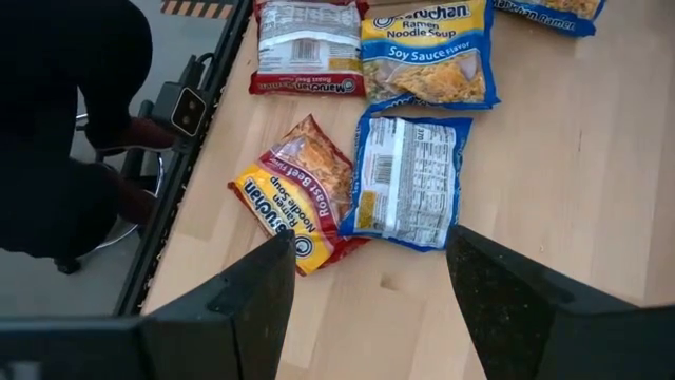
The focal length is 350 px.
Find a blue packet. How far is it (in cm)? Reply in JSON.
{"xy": [406, 179], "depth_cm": 32.0}
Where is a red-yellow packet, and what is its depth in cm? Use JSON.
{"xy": [296, 201], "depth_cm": 33.0}
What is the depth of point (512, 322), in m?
0.07
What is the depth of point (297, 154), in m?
0.34
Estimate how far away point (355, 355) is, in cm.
32.6
